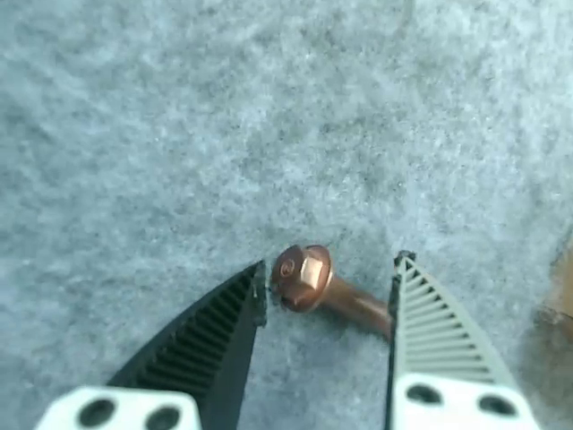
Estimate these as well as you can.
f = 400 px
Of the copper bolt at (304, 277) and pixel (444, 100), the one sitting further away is pixel (444, 100).
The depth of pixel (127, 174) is 10.2 cm.
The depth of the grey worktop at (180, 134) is 10.6 cm.
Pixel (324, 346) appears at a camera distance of 13.4 cm.
